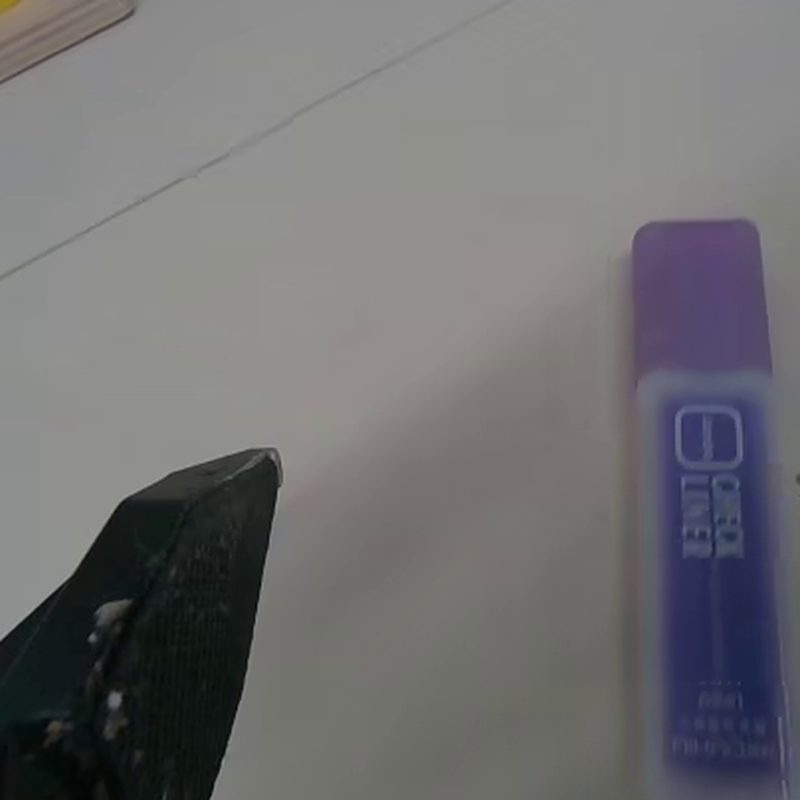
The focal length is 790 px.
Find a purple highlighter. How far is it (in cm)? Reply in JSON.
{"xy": [717, 725], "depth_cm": 12.2}
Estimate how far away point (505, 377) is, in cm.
16.7
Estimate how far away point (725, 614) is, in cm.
12.8
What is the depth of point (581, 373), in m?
0.165
